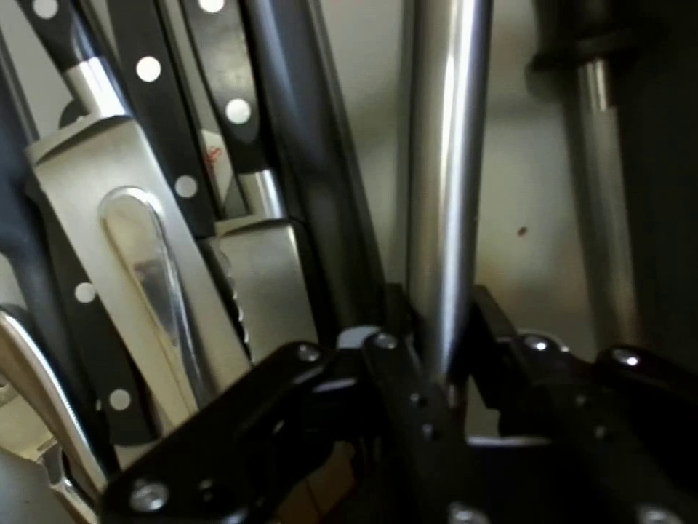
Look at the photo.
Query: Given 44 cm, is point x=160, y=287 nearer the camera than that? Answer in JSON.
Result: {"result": true}
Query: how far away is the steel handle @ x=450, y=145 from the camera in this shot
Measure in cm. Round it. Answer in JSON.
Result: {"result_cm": 14}
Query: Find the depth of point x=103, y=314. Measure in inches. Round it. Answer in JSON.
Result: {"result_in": 7}
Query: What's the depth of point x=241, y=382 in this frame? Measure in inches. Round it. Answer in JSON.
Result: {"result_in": 4}
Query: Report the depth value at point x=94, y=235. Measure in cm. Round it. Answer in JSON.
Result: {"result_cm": 18}
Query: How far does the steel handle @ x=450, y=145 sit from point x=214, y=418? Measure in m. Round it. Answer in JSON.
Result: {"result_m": 0.09}
